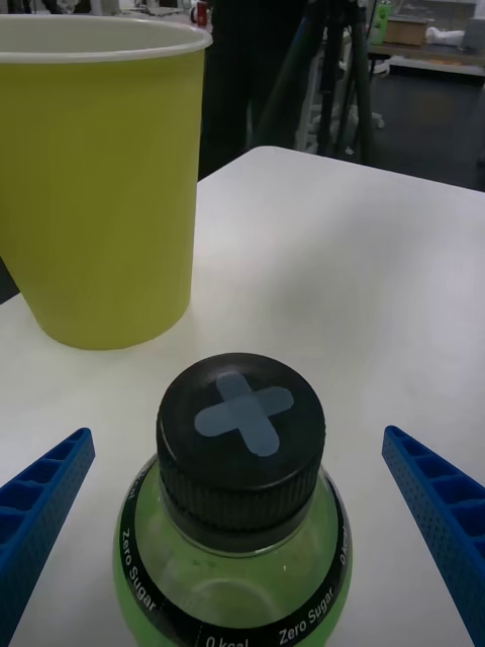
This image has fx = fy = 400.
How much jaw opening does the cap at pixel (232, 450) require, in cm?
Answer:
Approximately 2.8 cm.
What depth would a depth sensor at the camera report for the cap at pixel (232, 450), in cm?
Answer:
About 6.4 cm from the camera.
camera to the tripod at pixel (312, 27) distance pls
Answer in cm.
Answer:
Roughly 120.1 cm from the viewpoint.
